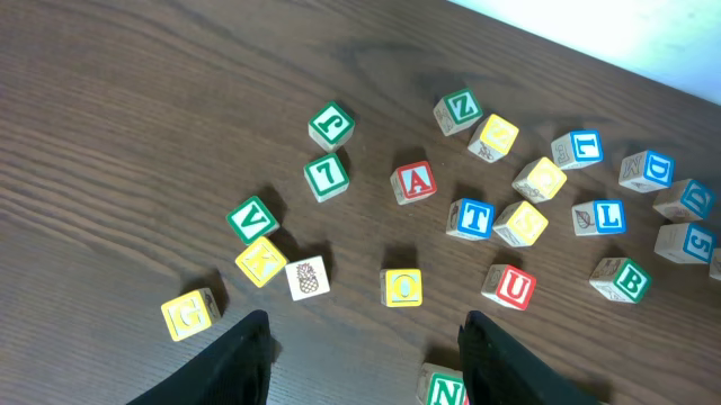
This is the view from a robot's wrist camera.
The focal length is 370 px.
fingertip-to-yellow-faced cube @ <261, 262> lateral offset	Left 80mm.
the yellow cube @ <539, 181> side relative to gripper (left/right)	Right.
the pineapple-picture cube @ <306, 273> left or right of hand	Left.
the yellow cube @ <539, 181> ahead of fingertips along the gripper's pointing direction	237mm.
